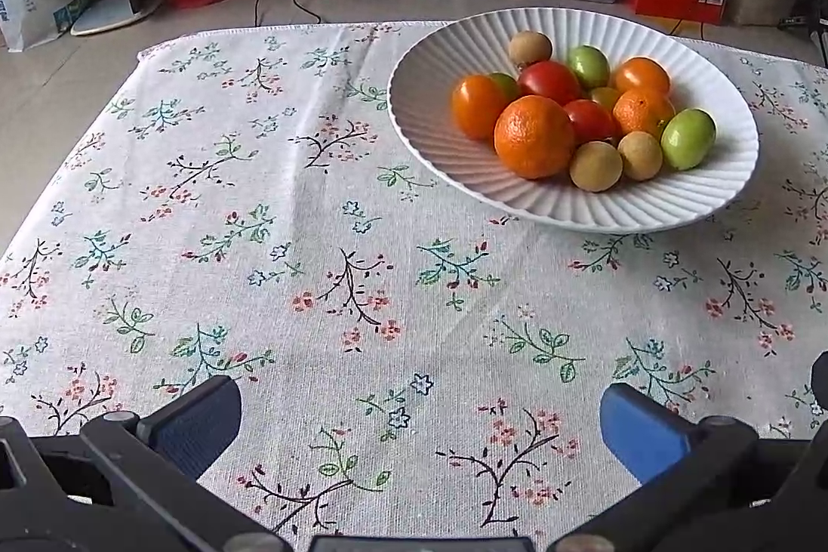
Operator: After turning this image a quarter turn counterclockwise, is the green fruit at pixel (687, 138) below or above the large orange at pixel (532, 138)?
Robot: above
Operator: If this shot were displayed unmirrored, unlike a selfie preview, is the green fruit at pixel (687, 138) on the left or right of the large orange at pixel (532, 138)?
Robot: right
